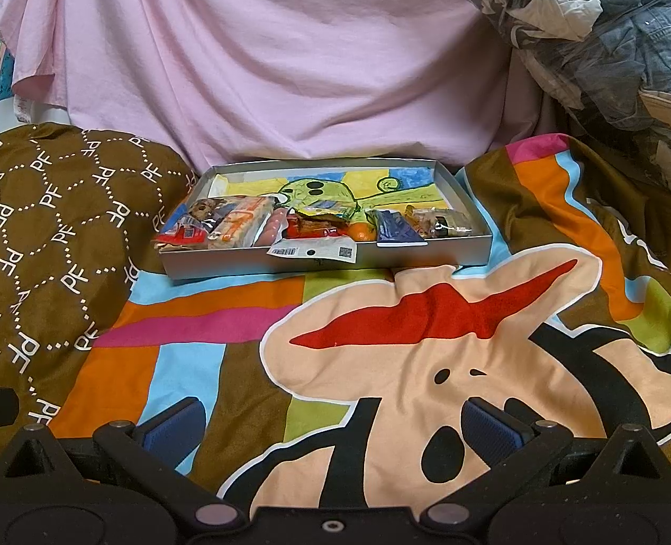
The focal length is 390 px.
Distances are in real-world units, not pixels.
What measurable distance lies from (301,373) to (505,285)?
0.212 m

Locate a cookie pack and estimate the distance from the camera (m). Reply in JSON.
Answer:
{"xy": [194, 219], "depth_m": 0.404}

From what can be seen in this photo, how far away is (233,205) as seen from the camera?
45.7cm

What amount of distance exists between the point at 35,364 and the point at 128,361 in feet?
0.298

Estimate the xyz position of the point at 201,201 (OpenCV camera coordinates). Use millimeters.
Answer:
(-154, -84, 433)

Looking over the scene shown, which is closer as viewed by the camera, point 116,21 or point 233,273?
point 233,273

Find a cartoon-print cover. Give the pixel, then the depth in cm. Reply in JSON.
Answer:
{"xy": [435, 354], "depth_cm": 31.1}

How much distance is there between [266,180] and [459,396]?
0.438 metres

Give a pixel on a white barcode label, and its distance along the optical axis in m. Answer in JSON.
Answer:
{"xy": [313, 252], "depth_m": 0.356}

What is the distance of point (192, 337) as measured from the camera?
12.94 inches

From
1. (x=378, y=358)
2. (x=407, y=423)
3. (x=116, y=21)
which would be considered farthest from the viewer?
(x=116, y=21)

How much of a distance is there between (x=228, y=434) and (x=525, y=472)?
0.254 metres

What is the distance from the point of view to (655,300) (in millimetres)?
262

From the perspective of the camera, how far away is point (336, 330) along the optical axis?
0.336m

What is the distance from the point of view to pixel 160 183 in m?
0.481

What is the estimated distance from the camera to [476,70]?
22.94 inches

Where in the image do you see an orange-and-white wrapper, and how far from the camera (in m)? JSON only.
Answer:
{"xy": [239, 224], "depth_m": 0.411}

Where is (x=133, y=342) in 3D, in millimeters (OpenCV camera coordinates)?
(-186, 61, 325)

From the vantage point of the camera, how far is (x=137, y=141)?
0.492 m

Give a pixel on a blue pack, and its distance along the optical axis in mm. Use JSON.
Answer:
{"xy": [395, 229], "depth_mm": 387}

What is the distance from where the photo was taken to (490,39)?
562mm

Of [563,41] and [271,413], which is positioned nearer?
[271,413]
